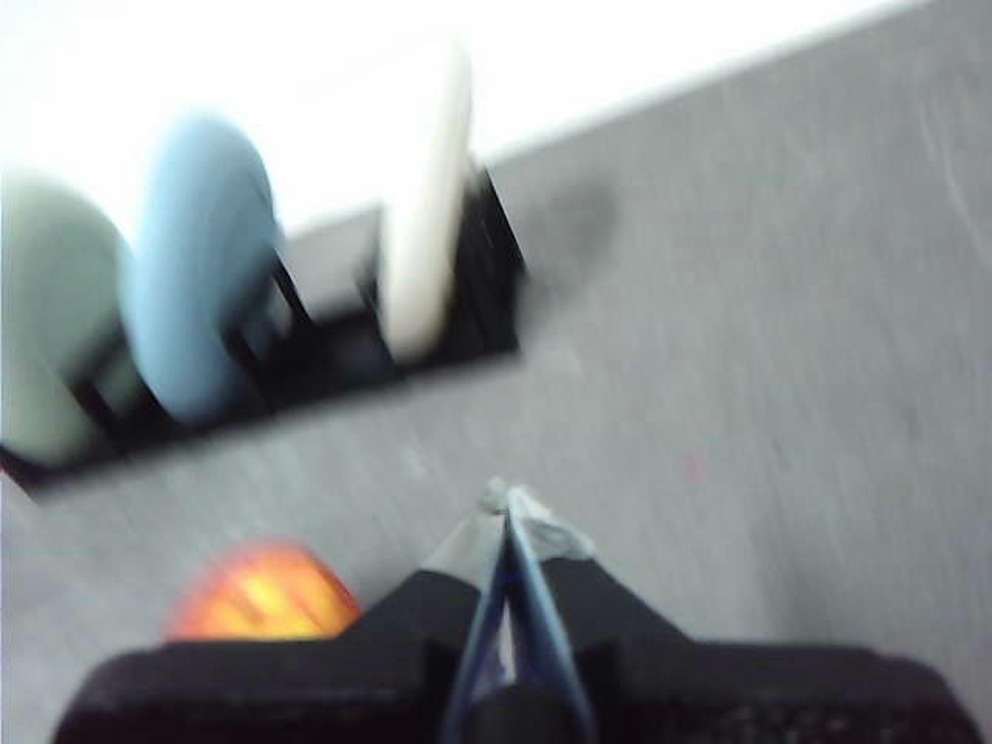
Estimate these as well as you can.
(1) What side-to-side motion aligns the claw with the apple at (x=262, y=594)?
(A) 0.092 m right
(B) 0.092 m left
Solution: B
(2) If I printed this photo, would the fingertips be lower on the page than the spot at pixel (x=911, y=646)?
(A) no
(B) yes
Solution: A
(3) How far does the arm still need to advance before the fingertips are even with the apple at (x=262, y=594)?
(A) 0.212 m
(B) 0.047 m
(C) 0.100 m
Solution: C
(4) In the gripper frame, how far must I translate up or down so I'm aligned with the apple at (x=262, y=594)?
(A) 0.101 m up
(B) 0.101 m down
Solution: B
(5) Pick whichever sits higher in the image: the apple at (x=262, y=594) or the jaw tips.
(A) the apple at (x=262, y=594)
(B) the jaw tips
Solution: B
